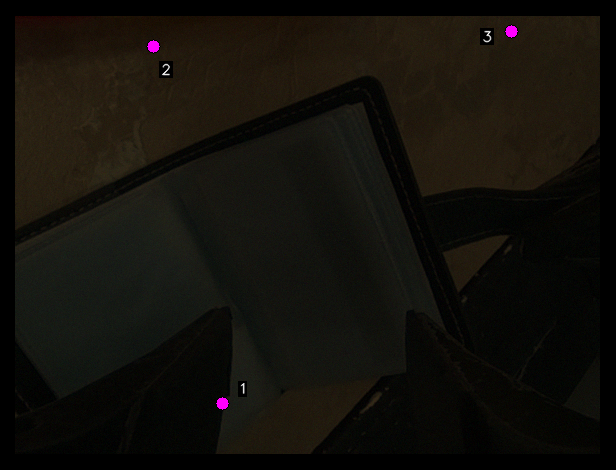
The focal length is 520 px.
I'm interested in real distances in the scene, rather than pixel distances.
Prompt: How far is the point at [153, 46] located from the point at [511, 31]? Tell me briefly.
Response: The distance is about 195 millimeters.

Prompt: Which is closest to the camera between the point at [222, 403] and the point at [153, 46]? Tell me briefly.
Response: It looks like the point at [222, 403] is nearer.

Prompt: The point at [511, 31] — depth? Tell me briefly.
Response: Its depth is about 275 millimeters.

